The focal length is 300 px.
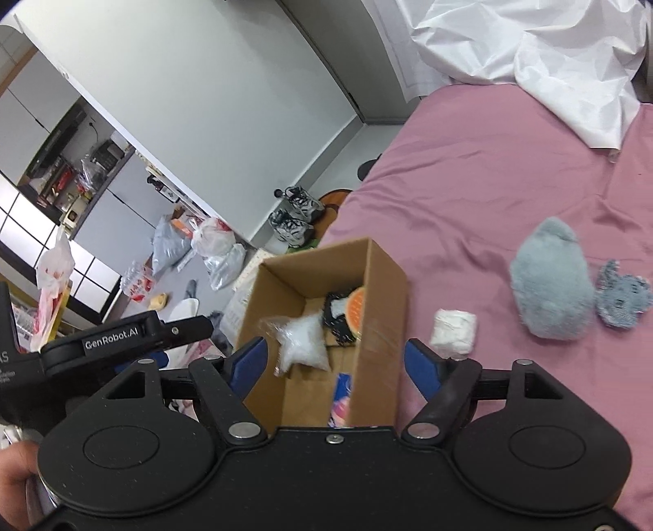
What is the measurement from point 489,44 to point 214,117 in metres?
1.05

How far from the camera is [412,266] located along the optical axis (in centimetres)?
34.4

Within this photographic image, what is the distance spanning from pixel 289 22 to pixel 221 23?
34.3 centimetres

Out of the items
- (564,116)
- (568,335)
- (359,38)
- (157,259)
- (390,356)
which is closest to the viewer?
(568,335)

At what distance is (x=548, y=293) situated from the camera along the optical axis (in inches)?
7.24

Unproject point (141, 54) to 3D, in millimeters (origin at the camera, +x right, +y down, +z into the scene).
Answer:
(-739, -824, 770)

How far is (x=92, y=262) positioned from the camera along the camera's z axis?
2.08 m

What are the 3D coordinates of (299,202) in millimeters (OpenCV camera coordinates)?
(-146, -280, 1258)

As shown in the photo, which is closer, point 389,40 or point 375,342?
point 375,342

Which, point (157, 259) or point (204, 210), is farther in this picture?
point (157, 259)

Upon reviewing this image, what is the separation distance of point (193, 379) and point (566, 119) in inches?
19.32

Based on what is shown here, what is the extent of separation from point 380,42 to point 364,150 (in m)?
0.55

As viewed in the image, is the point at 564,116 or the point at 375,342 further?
the point at 564,116

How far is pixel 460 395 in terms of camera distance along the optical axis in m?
0.07

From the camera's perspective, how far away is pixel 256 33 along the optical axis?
1020 mm

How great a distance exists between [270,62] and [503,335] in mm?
1394

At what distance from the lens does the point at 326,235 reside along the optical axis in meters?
0.47

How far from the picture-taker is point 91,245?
68.95 inches

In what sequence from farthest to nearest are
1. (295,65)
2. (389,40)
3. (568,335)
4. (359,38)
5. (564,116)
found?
(295,65) > (359,38) > (389,40) > (564,116) > (568,335)

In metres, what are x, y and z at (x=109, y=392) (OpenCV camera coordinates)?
(-0.062, 0.034, 0.062)

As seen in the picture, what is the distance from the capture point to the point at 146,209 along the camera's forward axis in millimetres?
1976

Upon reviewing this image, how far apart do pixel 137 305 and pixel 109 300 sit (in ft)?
2.37

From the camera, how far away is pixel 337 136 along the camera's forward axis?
1.48m
